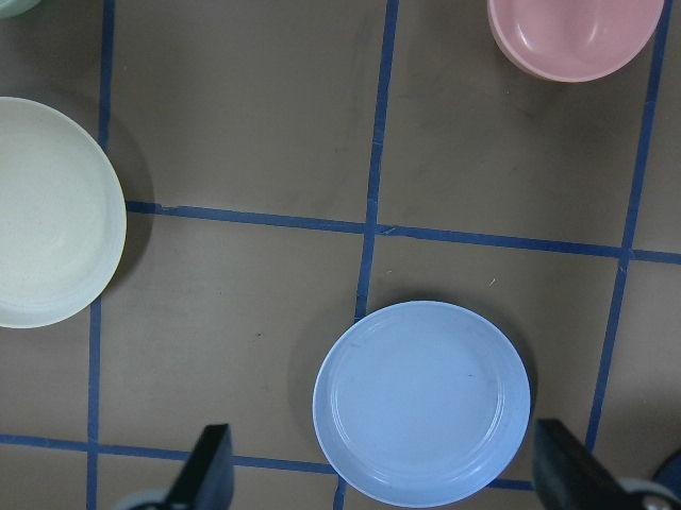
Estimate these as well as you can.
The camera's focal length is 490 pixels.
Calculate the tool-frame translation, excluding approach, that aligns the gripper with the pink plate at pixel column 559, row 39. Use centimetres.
The gripper should go 17.6 centimetres right and 22.0 centimetres up.
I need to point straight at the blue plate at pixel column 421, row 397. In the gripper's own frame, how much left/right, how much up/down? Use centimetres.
You'd move 6.3 centimetres right and 10.9 centimetres down.
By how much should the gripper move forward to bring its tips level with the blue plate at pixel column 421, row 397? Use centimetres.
Roughly 30.7 centimetres.
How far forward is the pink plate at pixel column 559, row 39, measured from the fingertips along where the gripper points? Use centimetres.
Around 28.8 centimetres to go.
